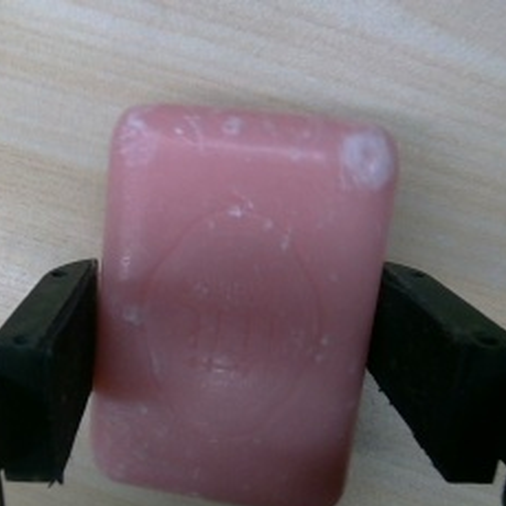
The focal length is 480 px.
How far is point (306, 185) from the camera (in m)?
0.08
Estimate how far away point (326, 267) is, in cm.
7.9
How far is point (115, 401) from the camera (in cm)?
8.7
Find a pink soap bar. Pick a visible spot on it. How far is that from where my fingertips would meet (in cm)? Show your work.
Where the fingertips would meet: at (228, 300), depth ≈ 11.2 cm
Pink soap bar: at (251, 192), depth ≈ 7.8 cm
Forward = object depth − fingertip depth = 7.8 − 11.2 = -3.4 cm
Right of the fingertips ≈ 0.1 cm
Down from the fingertips ≈ -2.0 cm
Distance = √(forward² + right² + down²) = √((-3.4)² + 0.1² + (-2.0)²) = 3.9 cm
